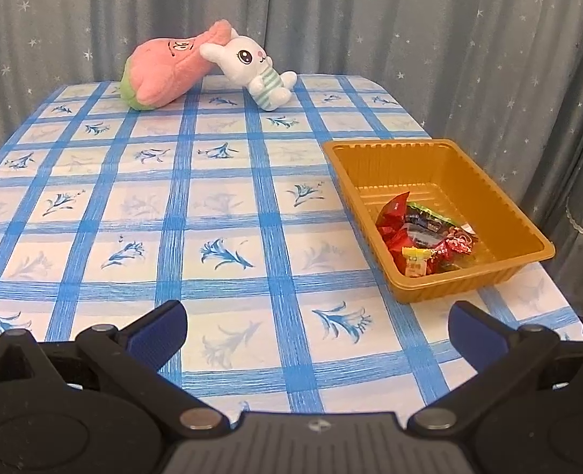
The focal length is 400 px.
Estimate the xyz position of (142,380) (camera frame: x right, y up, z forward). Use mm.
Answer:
(-30, -29, 74)

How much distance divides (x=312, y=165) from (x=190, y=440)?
1.826ft

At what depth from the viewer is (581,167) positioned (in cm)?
117.2

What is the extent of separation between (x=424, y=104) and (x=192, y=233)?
2.738 ft

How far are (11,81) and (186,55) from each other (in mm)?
570

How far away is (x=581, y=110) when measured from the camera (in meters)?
1.082

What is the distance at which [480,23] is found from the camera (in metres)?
0.953

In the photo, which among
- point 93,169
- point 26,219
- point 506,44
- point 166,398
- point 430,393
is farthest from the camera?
point 506,44

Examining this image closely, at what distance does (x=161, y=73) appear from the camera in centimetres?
64.0

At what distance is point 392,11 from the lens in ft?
2.901

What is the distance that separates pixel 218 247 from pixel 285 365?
16.8 cm

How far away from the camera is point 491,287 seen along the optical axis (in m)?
0.419

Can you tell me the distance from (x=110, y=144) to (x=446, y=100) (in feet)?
3.134

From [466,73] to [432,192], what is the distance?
0.734 m

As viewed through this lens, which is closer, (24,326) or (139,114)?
(24,326)

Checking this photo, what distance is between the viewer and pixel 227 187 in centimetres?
53.9

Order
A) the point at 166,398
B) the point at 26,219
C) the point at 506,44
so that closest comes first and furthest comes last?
the point at 166,398 → the point at 26,219 → the point at 506,44

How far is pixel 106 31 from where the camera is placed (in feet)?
2.602

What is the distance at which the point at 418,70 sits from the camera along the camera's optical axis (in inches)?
38.39

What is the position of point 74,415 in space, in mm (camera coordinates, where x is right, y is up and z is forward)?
(-38, -32, 58)

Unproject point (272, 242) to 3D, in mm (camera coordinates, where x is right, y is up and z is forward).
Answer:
(-22, -7, 463)

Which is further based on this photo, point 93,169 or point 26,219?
point 93,169
